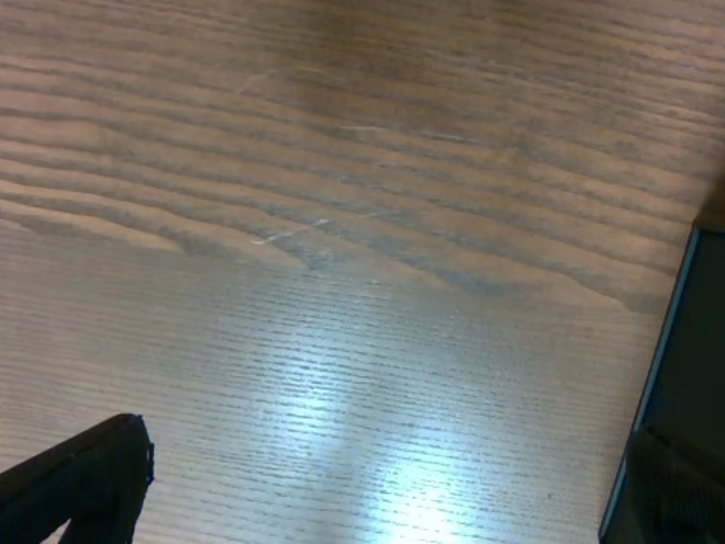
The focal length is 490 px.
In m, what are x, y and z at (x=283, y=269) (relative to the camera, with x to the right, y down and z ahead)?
(-0.039, -0.001, 0.248)

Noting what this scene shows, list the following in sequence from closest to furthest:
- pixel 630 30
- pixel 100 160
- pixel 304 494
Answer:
pixel 630 30
pixel 100 160
pixel 304 494

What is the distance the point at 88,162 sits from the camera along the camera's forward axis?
244 millimetres

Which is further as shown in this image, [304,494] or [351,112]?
[304,494]

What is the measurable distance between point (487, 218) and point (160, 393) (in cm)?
19.2

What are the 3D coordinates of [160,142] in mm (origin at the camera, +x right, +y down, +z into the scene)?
(-96, -62, 240)

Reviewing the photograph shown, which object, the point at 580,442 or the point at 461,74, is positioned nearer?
the point at 461,74

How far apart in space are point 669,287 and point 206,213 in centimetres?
23.5

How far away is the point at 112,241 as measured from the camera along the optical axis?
25.0 centimetres

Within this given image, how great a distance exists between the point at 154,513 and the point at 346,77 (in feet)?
0.833

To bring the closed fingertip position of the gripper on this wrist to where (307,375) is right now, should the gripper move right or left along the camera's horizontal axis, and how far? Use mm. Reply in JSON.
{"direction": "left", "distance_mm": 33}

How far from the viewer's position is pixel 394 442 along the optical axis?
0.262 m

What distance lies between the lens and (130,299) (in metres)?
0.256

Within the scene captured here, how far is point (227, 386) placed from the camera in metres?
0.261

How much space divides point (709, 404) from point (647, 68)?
153 mm

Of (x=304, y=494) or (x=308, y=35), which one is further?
(x=304, y=494)

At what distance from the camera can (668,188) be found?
22.9cm

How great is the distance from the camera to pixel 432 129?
23.1 cm

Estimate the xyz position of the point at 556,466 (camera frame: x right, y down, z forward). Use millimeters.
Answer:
(106, 105, 259)

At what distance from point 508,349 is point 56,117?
0.815 ft

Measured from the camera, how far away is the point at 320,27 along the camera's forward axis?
0.743 ft

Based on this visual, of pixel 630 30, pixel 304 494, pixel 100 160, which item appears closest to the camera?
pixel 630 30

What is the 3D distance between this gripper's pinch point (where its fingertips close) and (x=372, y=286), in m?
0.154

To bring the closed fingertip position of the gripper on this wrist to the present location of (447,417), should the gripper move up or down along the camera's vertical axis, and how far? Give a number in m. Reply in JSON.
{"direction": "down", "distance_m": 0.043}

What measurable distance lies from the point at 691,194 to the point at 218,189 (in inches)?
9.08

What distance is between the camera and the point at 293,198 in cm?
24.1

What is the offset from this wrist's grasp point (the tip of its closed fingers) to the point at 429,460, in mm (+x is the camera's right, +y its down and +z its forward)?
(32, 68, 168)
